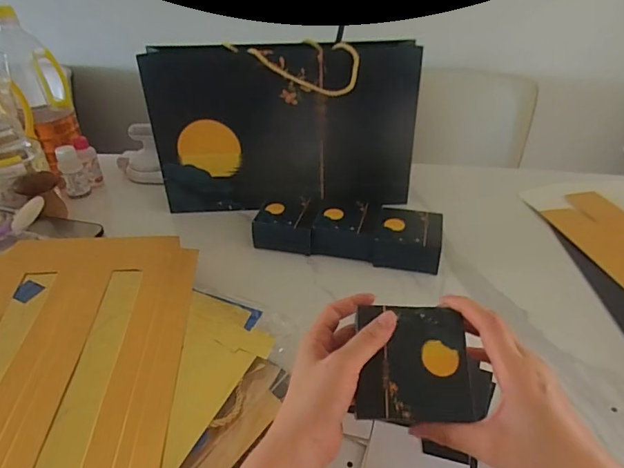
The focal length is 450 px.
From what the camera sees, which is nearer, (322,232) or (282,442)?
(282,442)

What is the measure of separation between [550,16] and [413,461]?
4.092 ft

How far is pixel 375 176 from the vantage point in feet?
2.290

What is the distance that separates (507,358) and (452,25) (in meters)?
1.197

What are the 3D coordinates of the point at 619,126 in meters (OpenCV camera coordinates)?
(0.823, -0.287, 1.195)

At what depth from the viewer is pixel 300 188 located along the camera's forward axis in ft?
2.283

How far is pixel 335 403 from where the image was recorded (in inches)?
12.46

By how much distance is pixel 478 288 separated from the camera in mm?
560

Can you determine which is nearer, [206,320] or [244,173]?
[206,320]

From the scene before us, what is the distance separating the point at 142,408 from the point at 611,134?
52.32 inches

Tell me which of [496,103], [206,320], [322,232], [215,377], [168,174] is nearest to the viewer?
[215,377]

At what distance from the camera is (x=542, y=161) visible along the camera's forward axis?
1.291 m

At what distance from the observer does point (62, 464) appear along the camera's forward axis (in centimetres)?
35.2

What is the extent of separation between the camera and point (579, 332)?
492 millimetres

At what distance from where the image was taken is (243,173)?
0.684 metres

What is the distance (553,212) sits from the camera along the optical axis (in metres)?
0.704

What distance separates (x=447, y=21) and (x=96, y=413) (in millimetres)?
1292

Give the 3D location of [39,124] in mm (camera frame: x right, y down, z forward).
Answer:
(-419, -168, 686)

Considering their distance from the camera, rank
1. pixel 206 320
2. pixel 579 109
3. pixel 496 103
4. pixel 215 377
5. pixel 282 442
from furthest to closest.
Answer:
pixel 579 109 > pixel 496 103 > pixel 206 320 > pixel 215 377 > pixel 282 442

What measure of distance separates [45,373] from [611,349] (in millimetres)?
571

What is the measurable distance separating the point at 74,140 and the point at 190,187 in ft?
0.754

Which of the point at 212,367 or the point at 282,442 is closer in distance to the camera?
the point at 282,442

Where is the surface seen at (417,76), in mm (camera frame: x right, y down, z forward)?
(148, -222, 628)
